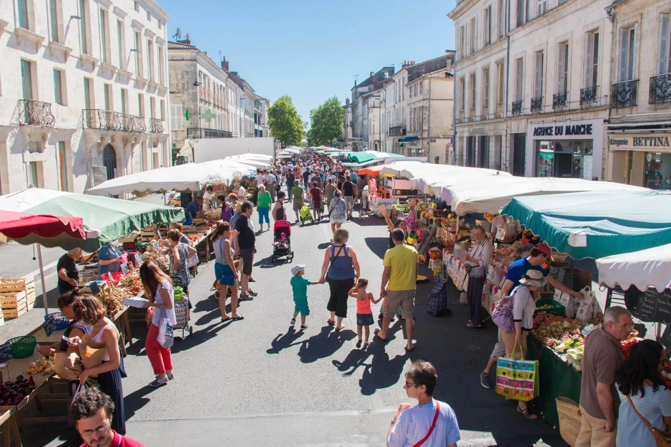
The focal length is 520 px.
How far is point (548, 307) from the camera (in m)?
6.301
